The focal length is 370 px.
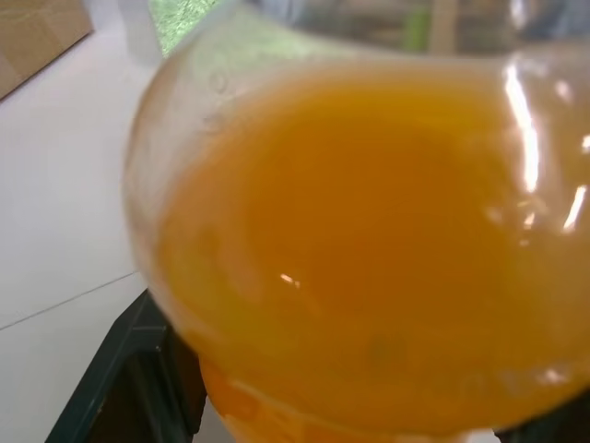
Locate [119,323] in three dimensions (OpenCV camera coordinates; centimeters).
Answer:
(-3.2, 1.8, 6.6)

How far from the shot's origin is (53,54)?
0.250m

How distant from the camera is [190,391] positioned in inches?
2.65

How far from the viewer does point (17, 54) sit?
230 millimetres

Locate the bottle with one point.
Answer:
(369, 250)

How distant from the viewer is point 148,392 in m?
0.063

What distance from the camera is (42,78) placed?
24.6cm

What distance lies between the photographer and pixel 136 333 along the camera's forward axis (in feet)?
0.209

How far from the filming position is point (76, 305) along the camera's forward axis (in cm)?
14.0

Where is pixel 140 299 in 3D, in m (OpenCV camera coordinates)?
(-0.030, 0.015, 0.071)

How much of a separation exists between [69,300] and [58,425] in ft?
0.336

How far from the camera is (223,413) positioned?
0.069 m
